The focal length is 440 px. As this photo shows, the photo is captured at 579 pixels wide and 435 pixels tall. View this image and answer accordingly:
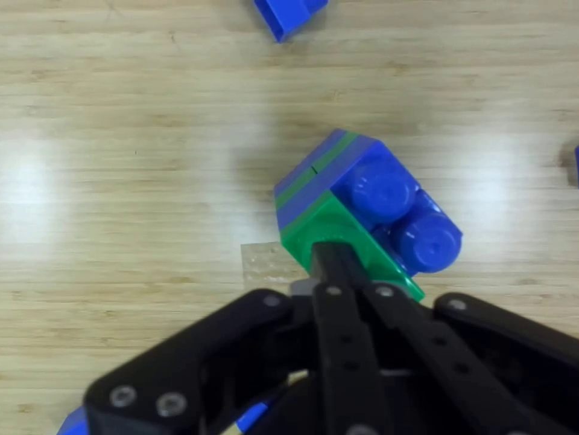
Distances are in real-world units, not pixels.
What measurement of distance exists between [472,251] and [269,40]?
0.696 feet

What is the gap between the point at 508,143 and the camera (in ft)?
1.06

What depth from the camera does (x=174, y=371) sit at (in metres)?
0.09

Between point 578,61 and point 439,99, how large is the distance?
0.303ft

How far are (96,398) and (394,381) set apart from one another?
6.0cm

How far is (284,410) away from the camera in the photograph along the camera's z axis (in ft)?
0.28

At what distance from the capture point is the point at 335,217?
18.5 centimetres

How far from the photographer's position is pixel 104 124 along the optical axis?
30.4 cm

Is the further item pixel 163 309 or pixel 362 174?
pixel 163 309

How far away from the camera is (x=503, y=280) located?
0.35 meters

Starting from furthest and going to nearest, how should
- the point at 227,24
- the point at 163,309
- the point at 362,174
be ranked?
1. the point at 163,309
2. the point at 227,24
3. the point at 362,174

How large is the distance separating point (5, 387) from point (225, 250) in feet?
0.73

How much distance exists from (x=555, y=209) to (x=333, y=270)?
262 millimetres

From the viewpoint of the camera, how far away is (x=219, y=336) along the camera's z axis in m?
0.10

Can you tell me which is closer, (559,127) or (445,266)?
(445,266)

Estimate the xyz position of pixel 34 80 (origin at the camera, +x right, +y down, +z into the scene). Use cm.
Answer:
(-17.6, -9.5, 29.4)

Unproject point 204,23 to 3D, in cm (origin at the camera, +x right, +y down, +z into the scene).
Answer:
(-5.7, -12.9, 29.2)

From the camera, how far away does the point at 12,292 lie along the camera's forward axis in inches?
12.99

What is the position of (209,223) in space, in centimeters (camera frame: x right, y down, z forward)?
(-6.0, 0.4, 32.6)

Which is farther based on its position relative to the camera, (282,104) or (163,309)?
(163,309)

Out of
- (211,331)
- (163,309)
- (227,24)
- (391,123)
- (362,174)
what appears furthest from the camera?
(163,309)

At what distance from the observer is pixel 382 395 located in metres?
0.08

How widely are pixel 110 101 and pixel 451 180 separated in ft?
0.81
